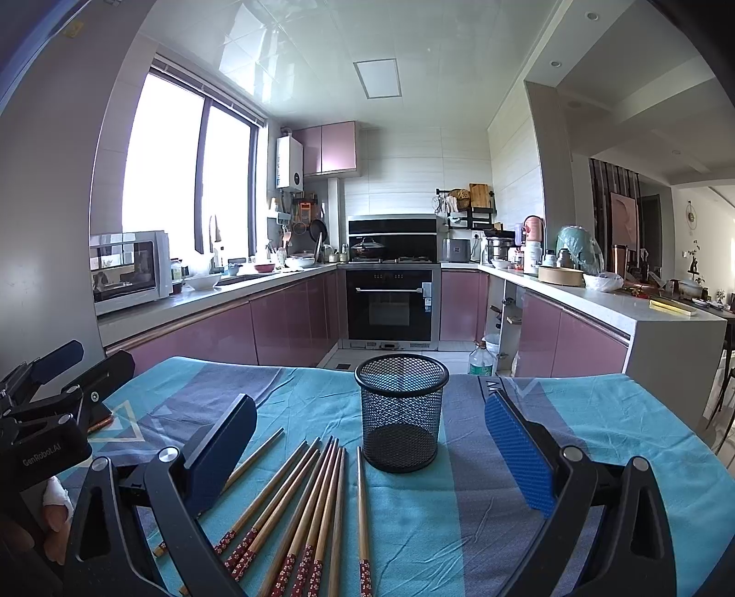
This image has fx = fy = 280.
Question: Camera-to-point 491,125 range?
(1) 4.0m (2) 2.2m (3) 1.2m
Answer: 2

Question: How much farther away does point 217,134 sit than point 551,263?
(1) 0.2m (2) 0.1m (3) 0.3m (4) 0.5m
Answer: 3

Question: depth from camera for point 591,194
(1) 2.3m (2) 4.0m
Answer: 1

